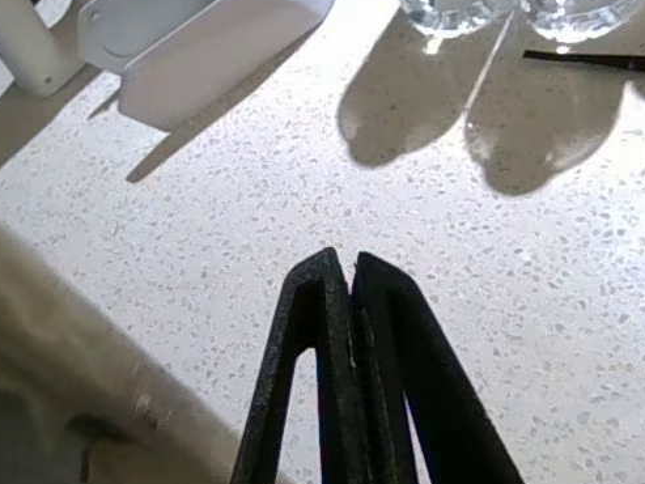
How far from the camera would you say the point at (283, 169) is? Use mm. Answer in a sentence.
The distance from the camera to the point at (283, 169) comes out to 495 mm.
Tell me if the speckled counter near (614, 359) is farther away than the point at (138, 301). Write 1 for yes and 0 for no.
0
What's the distance between the speckled counter near (614, 359) and the point at (534, 130)? Use mm. Answer in a sentence.
The distance from the speckled counter near (614, 359) to the point at (534, 130) is 136 mm.
